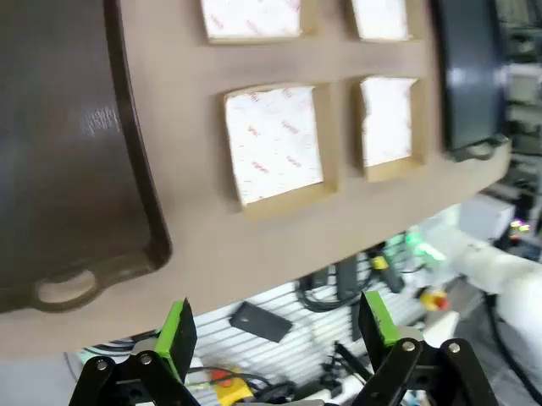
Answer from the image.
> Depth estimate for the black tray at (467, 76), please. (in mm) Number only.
469
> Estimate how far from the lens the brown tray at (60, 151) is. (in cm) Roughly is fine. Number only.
26
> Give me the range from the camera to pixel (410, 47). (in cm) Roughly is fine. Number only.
40
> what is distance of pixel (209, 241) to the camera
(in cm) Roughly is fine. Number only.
37
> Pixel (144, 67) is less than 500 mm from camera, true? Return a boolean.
True
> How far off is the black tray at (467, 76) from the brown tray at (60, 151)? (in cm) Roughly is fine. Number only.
66
